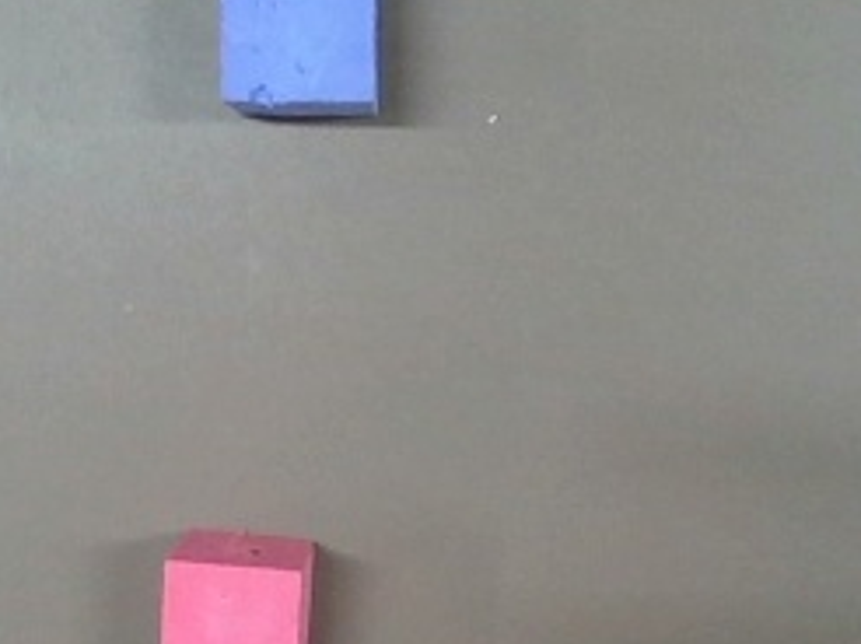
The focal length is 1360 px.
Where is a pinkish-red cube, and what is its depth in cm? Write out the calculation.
Pixel: (239, 589)
Endpoints: (162, 608), (305, 620)
Apparent span = sqrt((305 - 162)^2 + (620 - 608)^2) = 144 px
True span: about 6.2 cm
Depth = focal length * true span / apparent span = 1360 * 6.2 / 144 = 58.6 cm
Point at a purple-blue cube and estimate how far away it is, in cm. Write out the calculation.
Pixel: (295, 1)
Endpoints: (222, 31), (376, 31)
Apparent span = 376 - 222 = 154 px
True span: about 6.1 cm
Depth = focal length * true span / apparent span = 1360 * 6.1 / 154 = 53.9 cm
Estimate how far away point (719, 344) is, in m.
0.614
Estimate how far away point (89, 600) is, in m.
0.647
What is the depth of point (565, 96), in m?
0.594
